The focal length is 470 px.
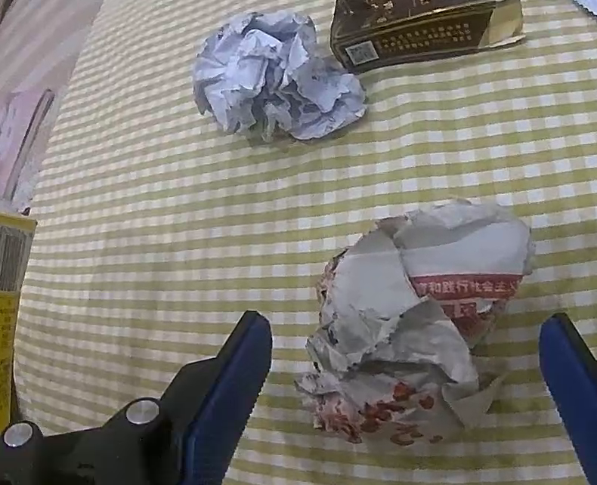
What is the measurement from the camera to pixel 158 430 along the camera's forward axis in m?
0.08

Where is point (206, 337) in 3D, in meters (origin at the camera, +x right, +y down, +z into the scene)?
(-0.044, 0.044, 0.213)

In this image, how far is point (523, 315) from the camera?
0.15 m

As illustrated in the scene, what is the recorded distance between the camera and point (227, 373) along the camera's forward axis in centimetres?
9.7

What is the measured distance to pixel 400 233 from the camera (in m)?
0.13

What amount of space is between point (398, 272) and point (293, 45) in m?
0.12

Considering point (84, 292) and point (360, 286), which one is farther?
point (84, 292)

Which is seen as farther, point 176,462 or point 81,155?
point 81,155

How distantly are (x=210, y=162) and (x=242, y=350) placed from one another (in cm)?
15.6

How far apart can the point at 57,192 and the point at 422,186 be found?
274 mm

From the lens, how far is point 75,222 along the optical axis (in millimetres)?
295

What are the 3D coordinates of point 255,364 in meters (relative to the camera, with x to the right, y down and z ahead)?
(-0.011, 0.030, 0.112)

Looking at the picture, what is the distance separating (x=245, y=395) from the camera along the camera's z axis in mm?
105

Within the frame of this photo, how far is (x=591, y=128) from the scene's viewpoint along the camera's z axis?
0.15 meters

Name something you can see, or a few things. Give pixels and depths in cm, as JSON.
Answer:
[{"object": "white crumpled paper ball", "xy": [276, 81], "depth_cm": 18.1}, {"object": "crumpled red-printed paper wad", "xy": [412, 322], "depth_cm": 11.3}, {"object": "torn brown box", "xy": [412, 20], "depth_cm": 17.9}]

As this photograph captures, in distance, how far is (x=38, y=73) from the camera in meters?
0.58

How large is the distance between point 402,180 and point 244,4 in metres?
0.17

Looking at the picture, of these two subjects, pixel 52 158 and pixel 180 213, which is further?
pixel 52 158
